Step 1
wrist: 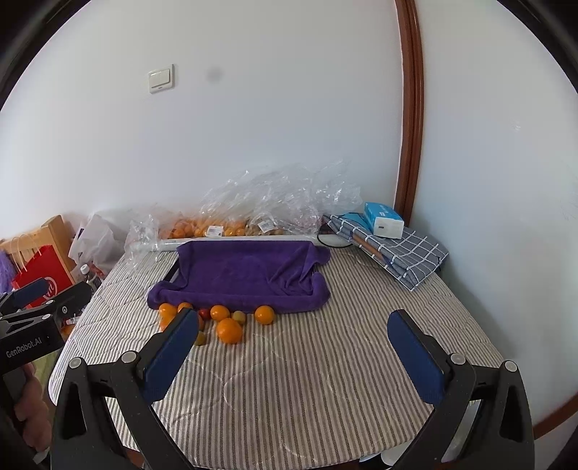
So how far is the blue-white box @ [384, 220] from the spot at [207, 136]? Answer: 57.0 centimeters.
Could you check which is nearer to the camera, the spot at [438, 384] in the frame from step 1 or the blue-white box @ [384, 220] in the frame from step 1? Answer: The spot at [438, 384] in the frame from step 1.
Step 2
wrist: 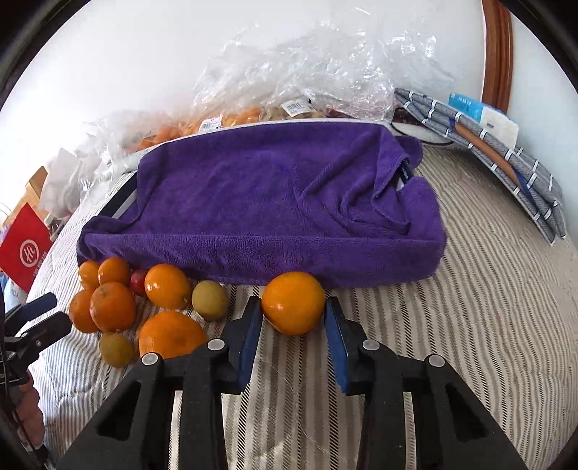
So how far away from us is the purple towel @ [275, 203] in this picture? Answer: 19.5 centimeters.
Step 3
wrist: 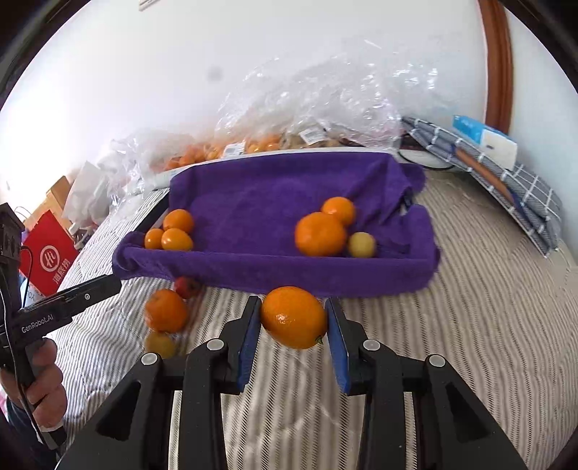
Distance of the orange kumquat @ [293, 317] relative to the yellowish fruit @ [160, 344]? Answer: 11.9 centimeters.
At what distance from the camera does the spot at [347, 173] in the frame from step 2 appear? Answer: 20.9 centimeters.
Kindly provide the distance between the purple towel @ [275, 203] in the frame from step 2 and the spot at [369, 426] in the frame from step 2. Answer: 18.0 centimeters.
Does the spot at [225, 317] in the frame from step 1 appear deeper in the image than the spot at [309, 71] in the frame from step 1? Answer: No.
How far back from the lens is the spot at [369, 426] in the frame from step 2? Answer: 4.0 centimeters.
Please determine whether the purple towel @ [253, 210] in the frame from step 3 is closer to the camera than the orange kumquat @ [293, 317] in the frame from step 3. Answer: No.
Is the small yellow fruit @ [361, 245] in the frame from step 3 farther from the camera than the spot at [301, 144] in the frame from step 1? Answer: No.
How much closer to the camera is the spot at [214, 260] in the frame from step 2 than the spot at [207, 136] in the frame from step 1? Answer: 44.8 centimeters.
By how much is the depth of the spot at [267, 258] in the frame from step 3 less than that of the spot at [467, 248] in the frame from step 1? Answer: 29.0 centimeters.
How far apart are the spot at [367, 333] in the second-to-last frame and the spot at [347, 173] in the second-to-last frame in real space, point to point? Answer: 15.4 centimeters.
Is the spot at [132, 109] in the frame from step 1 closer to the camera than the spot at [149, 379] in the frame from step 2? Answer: No.
